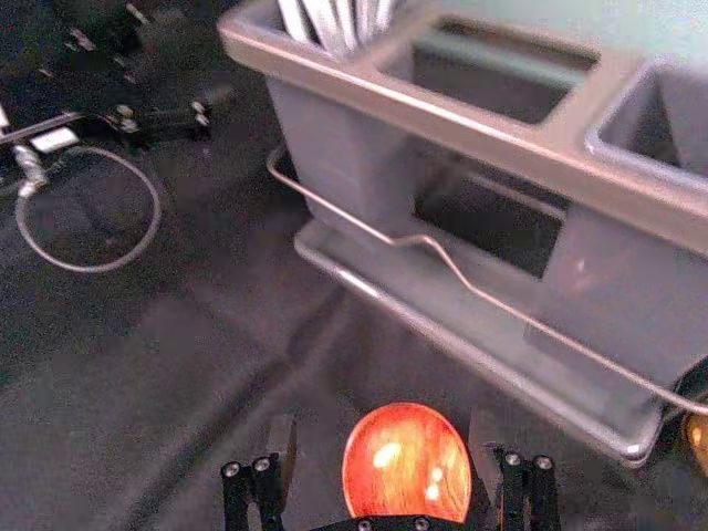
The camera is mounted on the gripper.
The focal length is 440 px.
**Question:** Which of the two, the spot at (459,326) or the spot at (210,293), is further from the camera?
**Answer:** the spot at (210,293)

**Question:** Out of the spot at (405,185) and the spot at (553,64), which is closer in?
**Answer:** the spot at (553,64)

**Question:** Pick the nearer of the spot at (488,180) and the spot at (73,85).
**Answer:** the spot at (73,85)

